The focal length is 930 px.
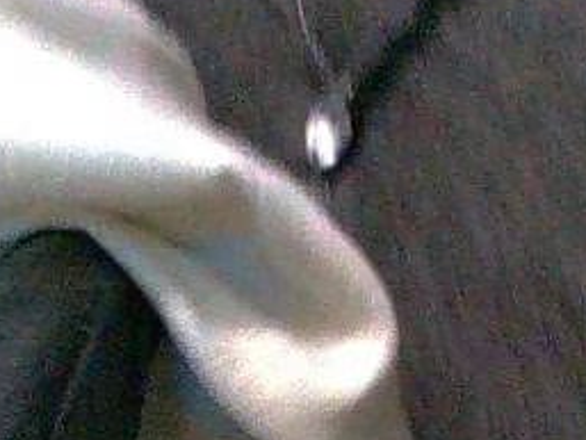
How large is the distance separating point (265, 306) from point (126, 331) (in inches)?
0.65

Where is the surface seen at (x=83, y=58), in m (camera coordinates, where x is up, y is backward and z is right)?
(0.019, -0.112, -0.025)

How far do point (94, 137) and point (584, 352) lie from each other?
6.8 centimetres

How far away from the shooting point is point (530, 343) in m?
0.13

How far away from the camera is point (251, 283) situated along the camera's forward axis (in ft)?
0.31

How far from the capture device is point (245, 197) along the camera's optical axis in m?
0.09

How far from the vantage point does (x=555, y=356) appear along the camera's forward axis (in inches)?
4.81

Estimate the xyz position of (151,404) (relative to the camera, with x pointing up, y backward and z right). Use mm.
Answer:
(-19, -96, -15)

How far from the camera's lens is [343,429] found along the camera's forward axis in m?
0.10

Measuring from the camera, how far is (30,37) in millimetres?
103

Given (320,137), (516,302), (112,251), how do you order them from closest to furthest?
(112,251), (516,302), (320,137)

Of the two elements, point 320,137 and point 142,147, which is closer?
point 142,147

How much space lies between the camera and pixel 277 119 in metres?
0.20

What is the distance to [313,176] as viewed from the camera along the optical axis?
0.606ft

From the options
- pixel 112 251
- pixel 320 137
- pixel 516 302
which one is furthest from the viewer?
pixel 320 137

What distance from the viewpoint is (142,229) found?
89 mm

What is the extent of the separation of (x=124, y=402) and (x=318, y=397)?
2.1cm

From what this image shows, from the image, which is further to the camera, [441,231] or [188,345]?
[441,231]

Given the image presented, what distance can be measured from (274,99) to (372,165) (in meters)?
0.04

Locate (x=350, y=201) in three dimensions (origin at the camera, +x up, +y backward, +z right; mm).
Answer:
(3, -172, 10)

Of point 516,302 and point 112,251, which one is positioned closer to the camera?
point 112,251
